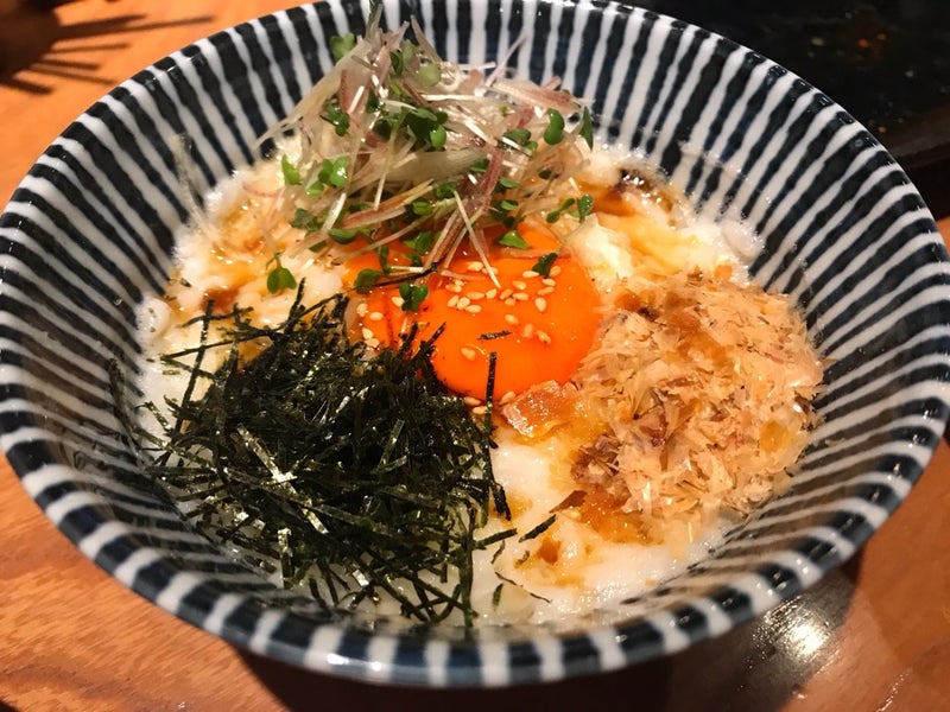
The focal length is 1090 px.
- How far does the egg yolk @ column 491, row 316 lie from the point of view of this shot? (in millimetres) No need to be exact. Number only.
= 188
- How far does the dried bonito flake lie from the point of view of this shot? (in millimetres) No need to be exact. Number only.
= 172
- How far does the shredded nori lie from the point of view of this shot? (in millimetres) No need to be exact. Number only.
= 166
